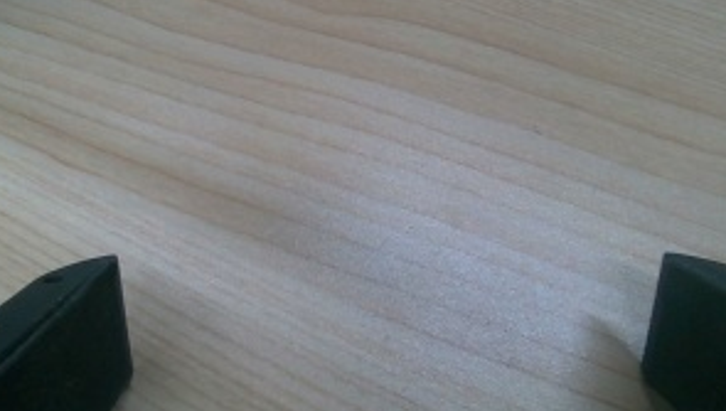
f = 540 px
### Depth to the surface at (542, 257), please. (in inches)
4.3 in

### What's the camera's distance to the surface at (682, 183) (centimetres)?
11.9 cm

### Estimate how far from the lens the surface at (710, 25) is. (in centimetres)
14.4 cm

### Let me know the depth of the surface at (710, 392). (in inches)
2.9 in

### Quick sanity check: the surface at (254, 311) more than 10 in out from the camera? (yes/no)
no

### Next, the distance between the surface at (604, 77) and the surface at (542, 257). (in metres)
0.053 m

